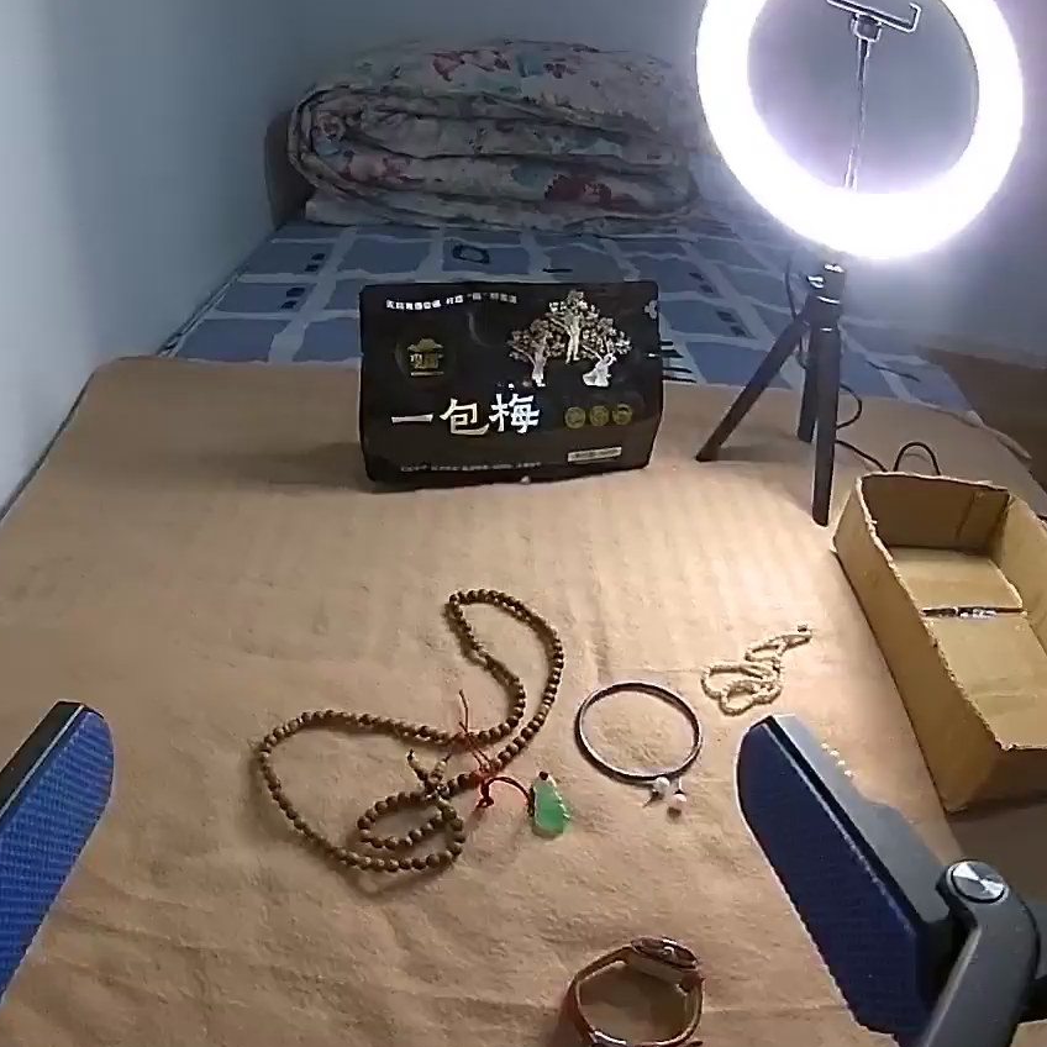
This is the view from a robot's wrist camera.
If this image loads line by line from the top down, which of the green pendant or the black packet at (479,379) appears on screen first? the black packet
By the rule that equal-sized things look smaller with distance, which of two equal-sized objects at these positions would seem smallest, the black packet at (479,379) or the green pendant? the black packet
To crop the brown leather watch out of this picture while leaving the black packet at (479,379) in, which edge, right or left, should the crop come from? right
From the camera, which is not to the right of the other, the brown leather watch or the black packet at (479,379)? the black packet
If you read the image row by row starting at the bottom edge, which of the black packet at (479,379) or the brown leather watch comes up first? the brown leather watch
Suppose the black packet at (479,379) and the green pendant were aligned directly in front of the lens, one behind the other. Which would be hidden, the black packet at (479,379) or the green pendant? the black packet
